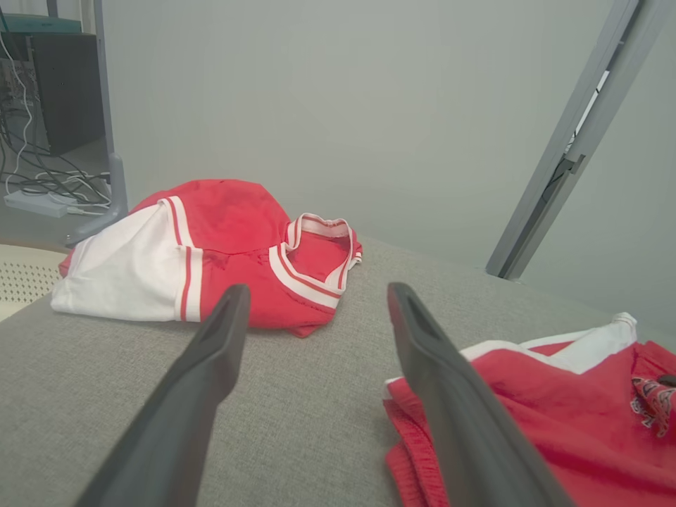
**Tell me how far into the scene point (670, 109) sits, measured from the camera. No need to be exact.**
Approx. 527 millimeters

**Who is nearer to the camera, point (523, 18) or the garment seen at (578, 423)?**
The garment seen at (578, 423)

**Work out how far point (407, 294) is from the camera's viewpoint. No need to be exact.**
Approx. 95 millimeters

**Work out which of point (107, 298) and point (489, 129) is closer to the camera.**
Point (107, 298)

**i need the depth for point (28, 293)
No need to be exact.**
Approx. 663 millimeters

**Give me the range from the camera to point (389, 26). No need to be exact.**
Approx. 586 millimeters

